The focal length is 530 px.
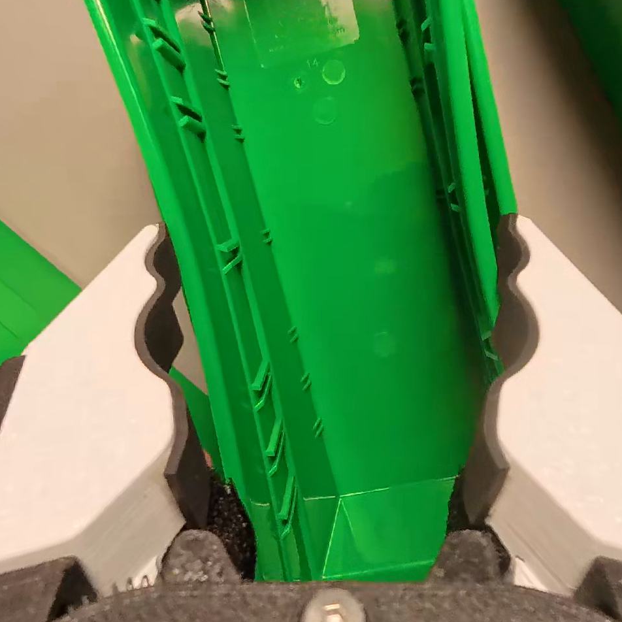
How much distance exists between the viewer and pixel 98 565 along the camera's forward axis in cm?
6.7

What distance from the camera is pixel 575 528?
63 mm

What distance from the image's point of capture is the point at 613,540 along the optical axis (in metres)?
0.062

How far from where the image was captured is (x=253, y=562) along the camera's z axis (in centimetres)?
15.0

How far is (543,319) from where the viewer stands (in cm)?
9.2

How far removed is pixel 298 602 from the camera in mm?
55

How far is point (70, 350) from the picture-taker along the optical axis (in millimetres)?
90

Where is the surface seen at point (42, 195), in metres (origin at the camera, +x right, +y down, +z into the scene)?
(-0.153, -0.069, 0.304)

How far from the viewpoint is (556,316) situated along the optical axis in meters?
0.093

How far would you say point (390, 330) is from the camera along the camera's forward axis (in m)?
0.220
